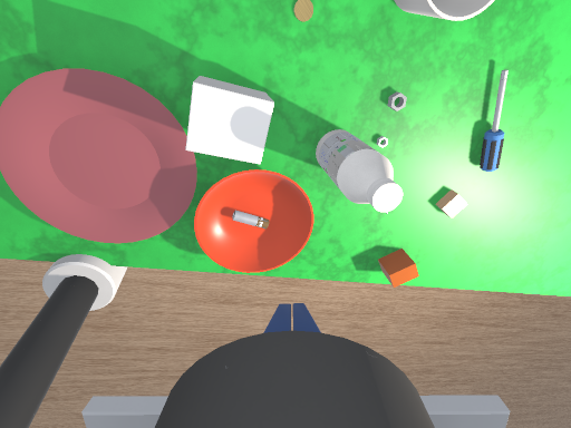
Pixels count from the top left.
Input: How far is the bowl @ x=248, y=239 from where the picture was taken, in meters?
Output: 0.440 meters
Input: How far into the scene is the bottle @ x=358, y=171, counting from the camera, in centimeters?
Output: 29.4 centimeters
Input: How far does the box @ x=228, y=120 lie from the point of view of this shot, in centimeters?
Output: 28.4 centimeters
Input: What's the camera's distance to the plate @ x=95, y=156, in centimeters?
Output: 34.9 centimeters
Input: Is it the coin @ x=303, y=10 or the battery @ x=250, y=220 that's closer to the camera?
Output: The coin
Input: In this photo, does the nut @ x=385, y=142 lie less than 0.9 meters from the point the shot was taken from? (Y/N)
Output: Y
